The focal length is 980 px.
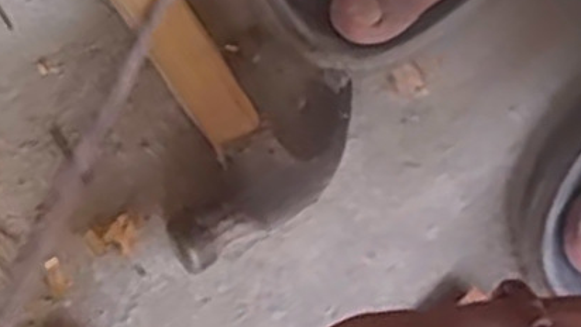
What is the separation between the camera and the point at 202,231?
41.5 centimetres

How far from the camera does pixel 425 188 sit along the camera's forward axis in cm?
45.5

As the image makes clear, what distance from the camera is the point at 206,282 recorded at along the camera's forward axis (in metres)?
0.430

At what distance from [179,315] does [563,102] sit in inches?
7.93

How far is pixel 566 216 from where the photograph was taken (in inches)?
17.40

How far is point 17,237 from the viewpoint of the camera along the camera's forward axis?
42.1 cm

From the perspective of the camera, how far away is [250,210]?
419 mm

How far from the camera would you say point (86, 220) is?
426mm

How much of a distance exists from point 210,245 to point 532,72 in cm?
17.5

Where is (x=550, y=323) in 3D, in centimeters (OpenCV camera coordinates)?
(6.8, 4.2, 28.5)

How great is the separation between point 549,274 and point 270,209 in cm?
11.7

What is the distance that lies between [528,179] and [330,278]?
0.100m

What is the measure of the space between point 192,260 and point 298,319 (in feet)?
0.179

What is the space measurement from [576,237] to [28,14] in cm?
25.6

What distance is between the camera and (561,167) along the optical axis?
456mm

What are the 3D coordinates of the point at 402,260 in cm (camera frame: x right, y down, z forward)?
(4.7, 4.1, 44.7)

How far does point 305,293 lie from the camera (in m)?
0.438

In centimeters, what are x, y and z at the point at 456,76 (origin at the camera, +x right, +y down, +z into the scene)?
(7.5, -4.1, 46.9)
